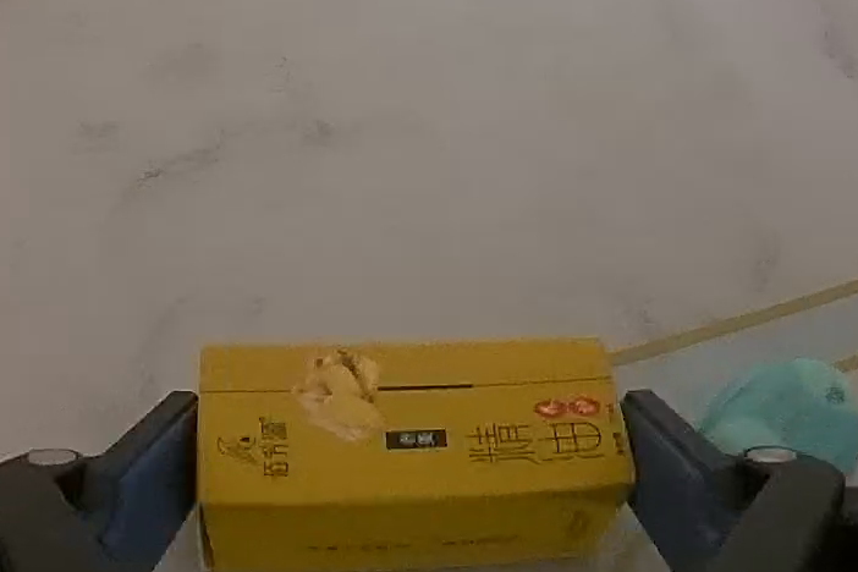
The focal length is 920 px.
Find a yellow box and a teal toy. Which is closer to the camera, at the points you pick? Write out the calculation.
Yellow box: pixel (375, 455), depth ≈ 13.4 cm
Teal toy: pixel (797, 405), depth ≈ 16.2 cm
Depths: 13.4 < 16.2
Closer to the camera: yellow box
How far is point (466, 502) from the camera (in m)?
0.132
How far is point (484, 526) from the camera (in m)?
0.137
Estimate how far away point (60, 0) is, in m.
0.282
